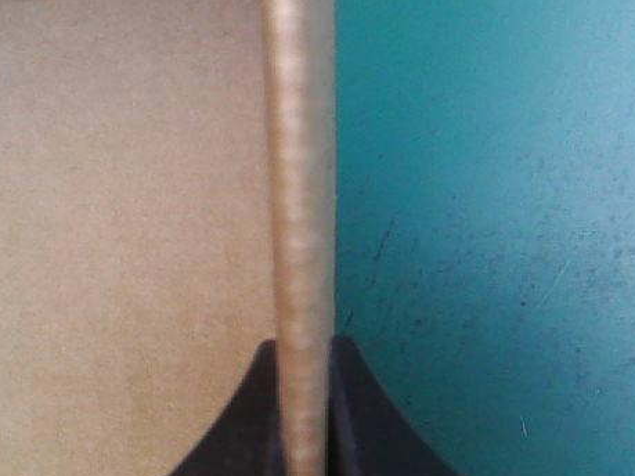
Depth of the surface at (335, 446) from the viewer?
9 cm
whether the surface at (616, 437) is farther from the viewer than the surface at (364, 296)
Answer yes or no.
no
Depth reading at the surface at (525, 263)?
34 cm
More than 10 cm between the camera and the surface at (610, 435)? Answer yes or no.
yes
